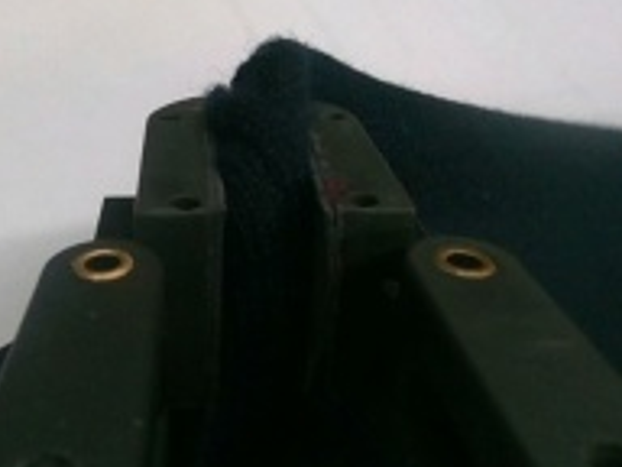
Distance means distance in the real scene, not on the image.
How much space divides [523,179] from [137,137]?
4.79 inches

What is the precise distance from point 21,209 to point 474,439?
0.537 ft

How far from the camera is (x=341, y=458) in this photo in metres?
0.094

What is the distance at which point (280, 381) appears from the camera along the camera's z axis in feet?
0.308

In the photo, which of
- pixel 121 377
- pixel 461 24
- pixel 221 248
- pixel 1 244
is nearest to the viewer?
pixel 121 377

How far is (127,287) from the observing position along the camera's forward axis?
0.071 metres

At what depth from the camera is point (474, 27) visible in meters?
0.307

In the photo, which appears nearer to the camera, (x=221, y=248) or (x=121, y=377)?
(x=121, y=377)

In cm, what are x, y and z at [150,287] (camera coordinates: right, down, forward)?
(-1.7, 0.6, 7.2)

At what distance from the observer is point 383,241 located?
8.8 centimetres

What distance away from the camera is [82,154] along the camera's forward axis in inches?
8.28

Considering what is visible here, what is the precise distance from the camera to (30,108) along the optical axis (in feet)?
0.705

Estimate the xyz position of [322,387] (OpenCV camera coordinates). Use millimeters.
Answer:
(1, 20, 93)

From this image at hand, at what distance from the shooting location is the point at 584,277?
22.9 centimetres

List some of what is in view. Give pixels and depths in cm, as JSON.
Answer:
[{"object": "fabric", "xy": [267, 92], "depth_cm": 10.5}]

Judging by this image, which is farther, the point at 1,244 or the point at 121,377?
the point at 1,244

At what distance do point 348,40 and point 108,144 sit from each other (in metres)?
0.111

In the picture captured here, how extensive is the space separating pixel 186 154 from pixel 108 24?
0.569ft
